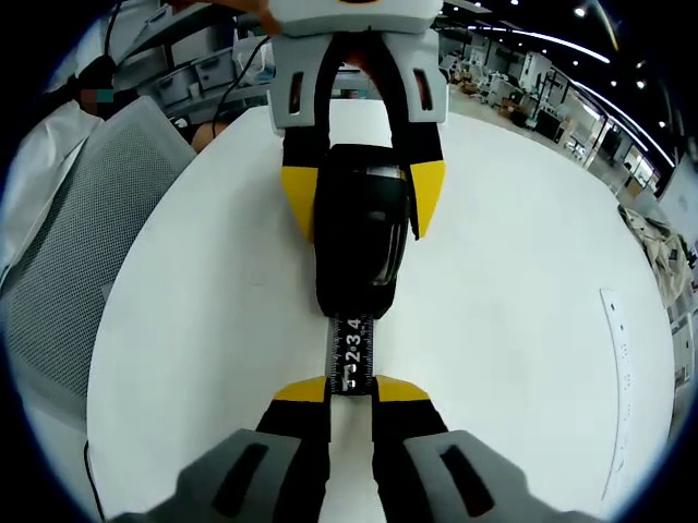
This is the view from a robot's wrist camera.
depth from camera for the blade at (351, 353)
0.120 m
Looking at this photo, what's the depth of pixel (465, 324)?
0.147 m
Could you estimate how far pixel (285, 235) is from the camera?
0.185 m
What distance separates the blade at (351, 353) from pixel (249, 347)?
0.069 m
